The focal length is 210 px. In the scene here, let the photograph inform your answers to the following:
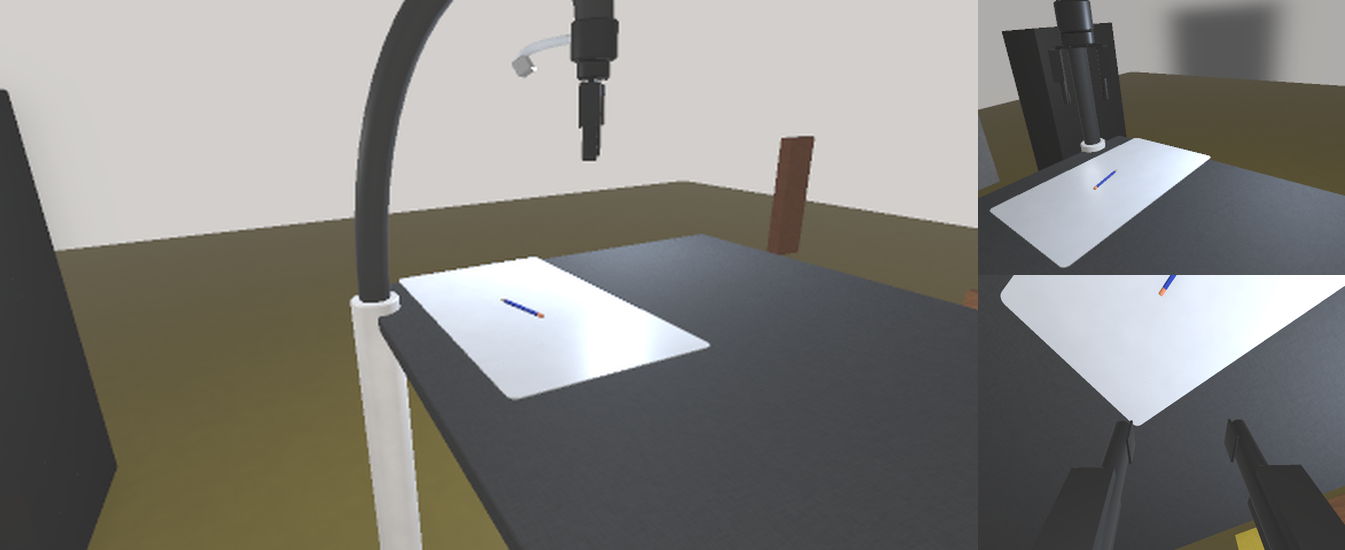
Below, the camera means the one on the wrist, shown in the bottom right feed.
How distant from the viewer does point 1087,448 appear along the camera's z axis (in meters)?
0.540

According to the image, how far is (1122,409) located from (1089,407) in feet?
0.242

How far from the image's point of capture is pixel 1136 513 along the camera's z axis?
679 mm

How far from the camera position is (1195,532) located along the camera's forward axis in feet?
2.377

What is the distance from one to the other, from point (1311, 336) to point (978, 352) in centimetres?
62.2

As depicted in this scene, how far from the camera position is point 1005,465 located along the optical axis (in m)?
0.584

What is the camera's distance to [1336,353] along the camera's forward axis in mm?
391

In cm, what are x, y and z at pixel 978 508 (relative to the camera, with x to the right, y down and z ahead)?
(-57.4, 30.1, 69.3)

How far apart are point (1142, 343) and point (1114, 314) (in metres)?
0.068

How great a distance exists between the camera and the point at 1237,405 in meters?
0.458

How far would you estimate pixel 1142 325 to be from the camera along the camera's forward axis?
378mm

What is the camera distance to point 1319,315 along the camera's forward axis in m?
0.358

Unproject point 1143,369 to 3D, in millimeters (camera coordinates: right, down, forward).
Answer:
(-35, -84, 422)

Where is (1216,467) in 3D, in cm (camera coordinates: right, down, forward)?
(14.5, 14.6, 56.1)

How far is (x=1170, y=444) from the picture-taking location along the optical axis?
525mm

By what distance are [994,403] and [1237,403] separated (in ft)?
1.743
